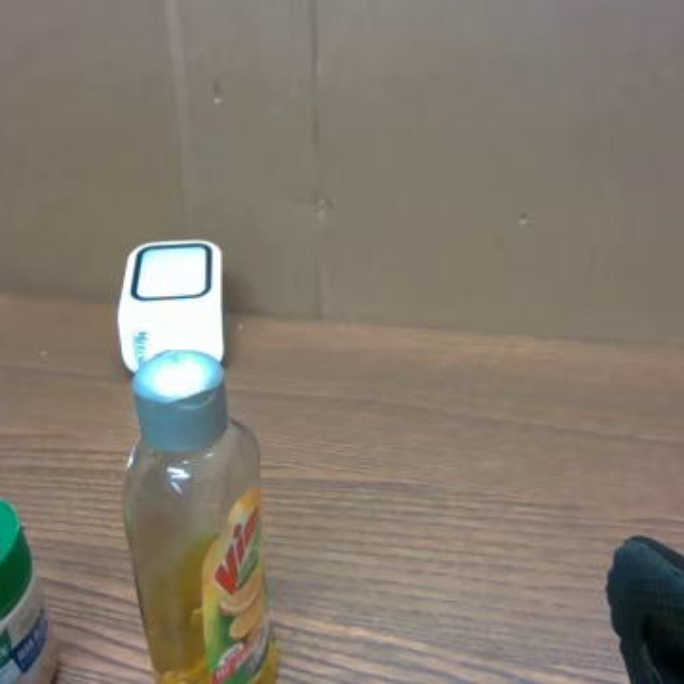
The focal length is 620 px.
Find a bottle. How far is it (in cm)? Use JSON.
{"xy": [192, 491], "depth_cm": 21.1}
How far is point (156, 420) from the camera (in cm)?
20.8
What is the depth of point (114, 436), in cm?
46.7
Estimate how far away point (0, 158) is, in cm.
69.5
